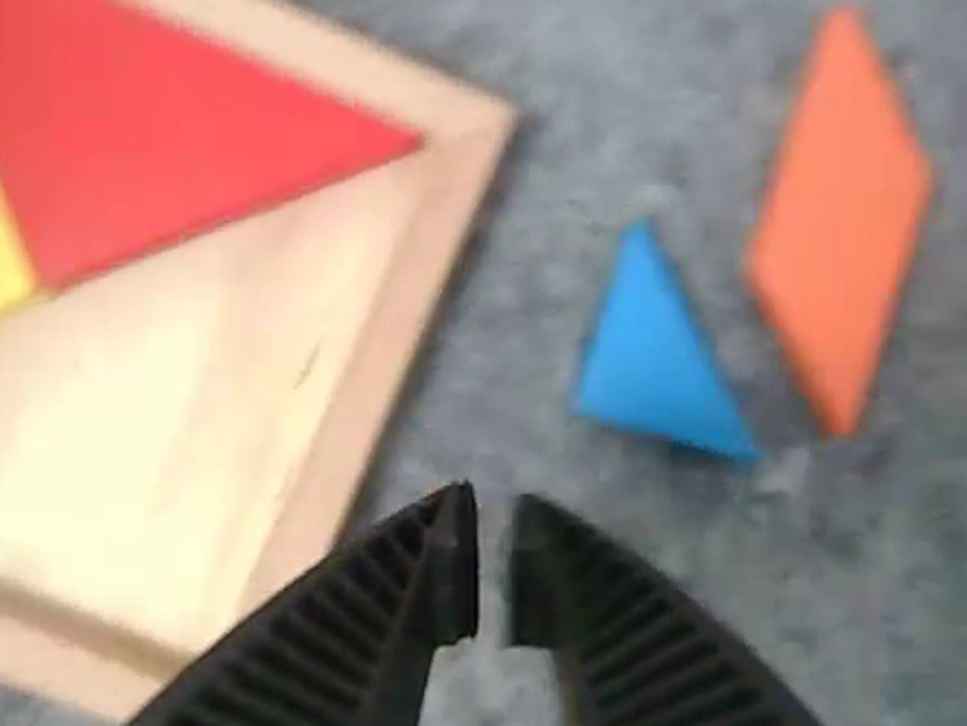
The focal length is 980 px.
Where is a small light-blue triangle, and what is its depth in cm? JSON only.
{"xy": [655, 353], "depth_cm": 17.1}
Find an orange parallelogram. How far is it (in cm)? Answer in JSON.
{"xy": [841, 211], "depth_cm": 17.2}
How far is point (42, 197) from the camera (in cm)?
16.5
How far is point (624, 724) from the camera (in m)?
0.089
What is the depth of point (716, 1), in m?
0.181
